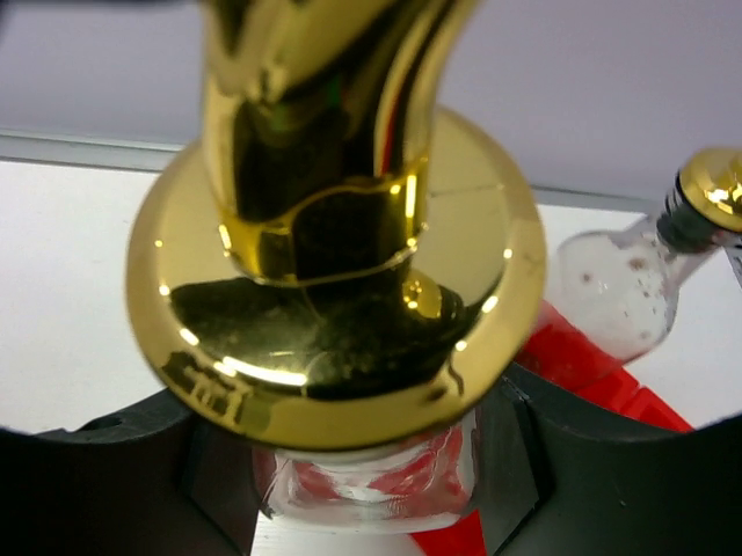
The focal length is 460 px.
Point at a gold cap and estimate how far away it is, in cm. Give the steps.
Pixel: (712, 174)
Edges: (710, 148), (710, 220)
Size in pixels = 220 - 148 = 72 px
Physical size ~ 2.6 cm
Depth = focal length * physical size / size in pixels = 460 * 2.6 / 72 = 16.6 cm
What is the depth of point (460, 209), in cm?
7.5
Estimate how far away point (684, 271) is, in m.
0.184
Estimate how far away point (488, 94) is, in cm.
40.8
